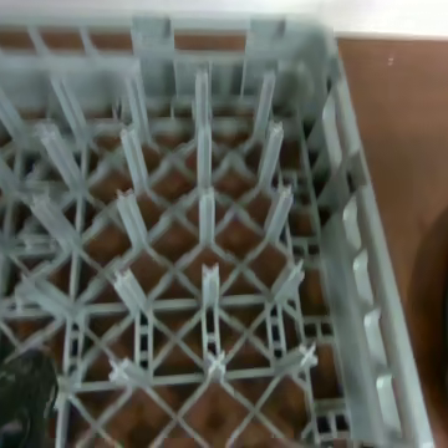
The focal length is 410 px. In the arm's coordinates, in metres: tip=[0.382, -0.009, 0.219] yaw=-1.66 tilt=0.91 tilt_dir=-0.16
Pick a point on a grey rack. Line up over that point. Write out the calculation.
Grey rack: at (23, 260)
Spot straight below the gripper: (224, 404)
Error right in the image ≈ -0.165 m
Error up in the image ≈ 0.101 m
Image right, in the arm's axes = (cos(yaw), sin(yaw)) = (cos(-1.66), sin(-1.66)) = (-0.089, -0.996)
Image up, in the arm's axes = (-sin(yaw), cos(yaw)) = (0.996, -0.089)
Move = error right · image right + error up · image up = -0.165 · (-0.089, -0.996) + 0.101 · (0.996, -0.089) = (0.115, 0.155) m
Goal = tip + move = (0.382, -0.009) + (0.115, 0.155) = (0.497, 0.146) m
Length of the move = √(0.115² + 0.155²) = 0.193 m
Already lined up (within 0.02 m)? 0.193 ≥ 0.02, so no
